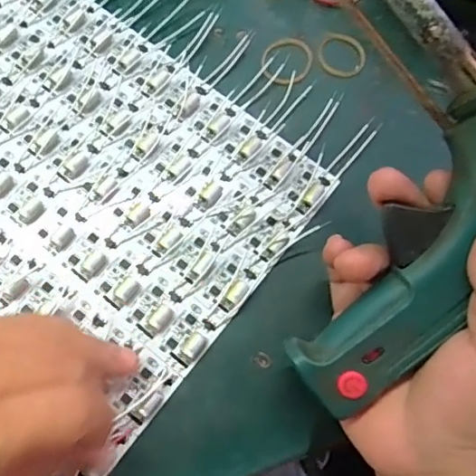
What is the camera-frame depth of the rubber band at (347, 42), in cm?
31.4
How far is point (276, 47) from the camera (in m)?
0.31
